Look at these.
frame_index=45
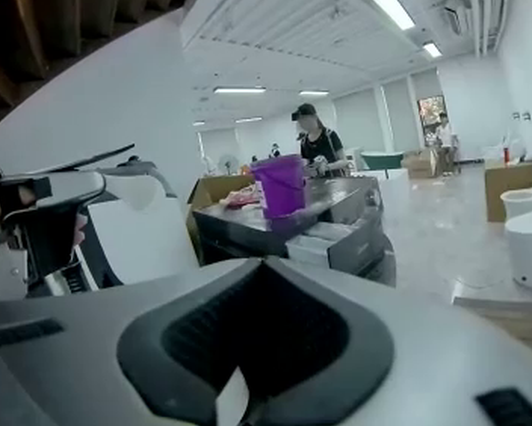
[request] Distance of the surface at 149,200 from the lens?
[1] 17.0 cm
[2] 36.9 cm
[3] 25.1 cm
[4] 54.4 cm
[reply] 3
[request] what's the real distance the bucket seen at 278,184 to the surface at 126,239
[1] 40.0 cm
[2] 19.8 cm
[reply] 1
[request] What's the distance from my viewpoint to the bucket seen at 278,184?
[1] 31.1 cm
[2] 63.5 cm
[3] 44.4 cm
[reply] 2
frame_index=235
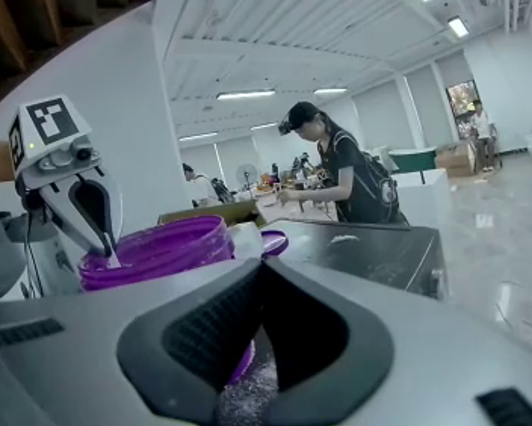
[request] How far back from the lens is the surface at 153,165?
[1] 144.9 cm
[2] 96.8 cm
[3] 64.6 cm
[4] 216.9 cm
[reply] 1
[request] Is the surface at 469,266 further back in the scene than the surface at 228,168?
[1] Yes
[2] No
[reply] 2
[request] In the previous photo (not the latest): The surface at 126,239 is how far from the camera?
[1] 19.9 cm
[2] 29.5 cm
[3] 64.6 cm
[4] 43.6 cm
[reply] 4
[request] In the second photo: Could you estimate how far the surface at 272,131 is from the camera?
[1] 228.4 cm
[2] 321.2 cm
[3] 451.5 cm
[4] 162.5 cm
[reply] 3
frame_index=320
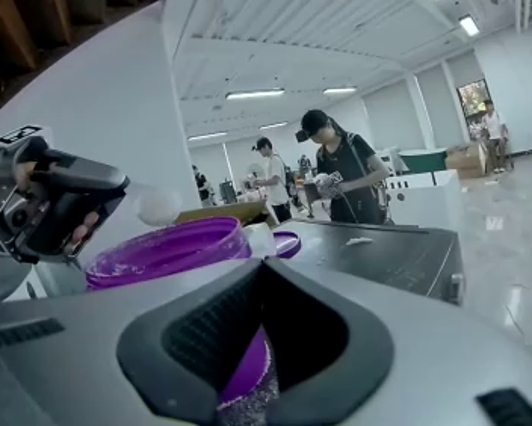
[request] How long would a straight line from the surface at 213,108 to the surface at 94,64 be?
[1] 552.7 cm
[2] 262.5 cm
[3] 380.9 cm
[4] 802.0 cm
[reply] 2
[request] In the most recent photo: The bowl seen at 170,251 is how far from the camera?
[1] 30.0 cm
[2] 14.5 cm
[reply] 1
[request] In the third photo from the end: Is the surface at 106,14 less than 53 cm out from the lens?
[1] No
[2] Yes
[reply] 1
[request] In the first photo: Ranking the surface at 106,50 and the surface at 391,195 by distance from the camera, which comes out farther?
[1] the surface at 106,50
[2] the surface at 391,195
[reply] 2
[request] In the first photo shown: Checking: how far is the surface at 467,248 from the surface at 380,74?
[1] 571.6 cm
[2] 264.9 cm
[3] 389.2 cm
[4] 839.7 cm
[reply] 3
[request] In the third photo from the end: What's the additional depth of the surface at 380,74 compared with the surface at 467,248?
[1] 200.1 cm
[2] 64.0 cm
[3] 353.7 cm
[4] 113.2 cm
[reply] 1
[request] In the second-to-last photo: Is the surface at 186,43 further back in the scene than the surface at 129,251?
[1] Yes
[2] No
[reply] 1
